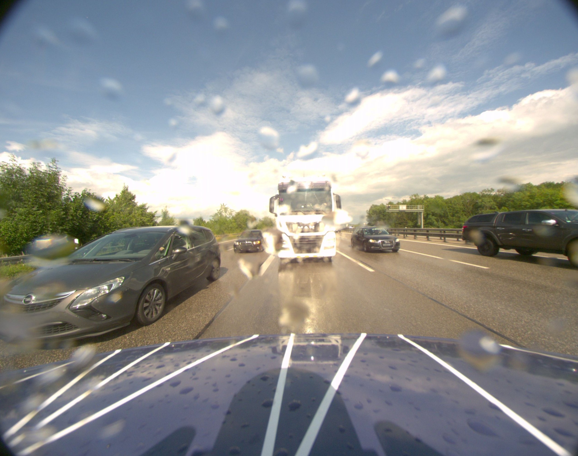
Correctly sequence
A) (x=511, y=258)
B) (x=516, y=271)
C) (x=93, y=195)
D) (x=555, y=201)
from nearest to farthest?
(x=516, y=271) → (x=511, y=258) → (x=93, y=195) → (x=555, y=201)

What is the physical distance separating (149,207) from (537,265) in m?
30.6

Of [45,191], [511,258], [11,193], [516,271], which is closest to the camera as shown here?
[516,271]

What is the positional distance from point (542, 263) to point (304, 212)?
30.1ft

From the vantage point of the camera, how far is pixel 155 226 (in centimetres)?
2477

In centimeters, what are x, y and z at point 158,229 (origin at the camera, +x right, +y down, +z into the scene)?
(-1521, 19, 2475)

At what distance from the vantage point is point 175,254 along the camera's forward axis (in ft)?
14.4

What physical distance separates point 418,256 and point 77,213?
1927cm

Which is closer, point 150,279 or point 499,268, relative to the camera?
point 150,279

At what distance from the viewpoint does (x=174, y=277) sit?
13.7ft

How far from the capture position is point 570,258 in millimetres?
5904

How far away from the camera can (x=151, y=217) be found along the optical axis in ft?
75.5

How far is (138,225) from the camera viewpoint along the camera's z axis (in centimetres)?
1980

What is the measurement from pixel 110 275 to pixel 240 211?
7005 cm

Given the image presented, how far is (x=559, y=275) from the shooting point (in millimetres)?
5786

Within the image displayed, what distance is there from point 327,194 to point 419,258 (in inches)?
203

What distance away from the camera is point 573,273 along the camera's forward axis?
5.89m

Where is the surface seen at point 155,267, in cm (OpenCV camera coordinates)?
(-238, 71, 379)

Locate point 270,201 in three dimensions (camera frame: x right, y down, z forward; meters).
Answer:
(-0.75, -1.09, 8.64)

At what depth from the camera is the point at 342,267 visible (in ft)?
26.3

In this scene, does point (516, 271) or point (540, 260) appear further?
point (540, 260)

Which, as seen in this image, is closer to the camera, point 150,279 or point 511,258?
point 150,279

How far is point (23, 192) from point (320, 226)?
16.1m
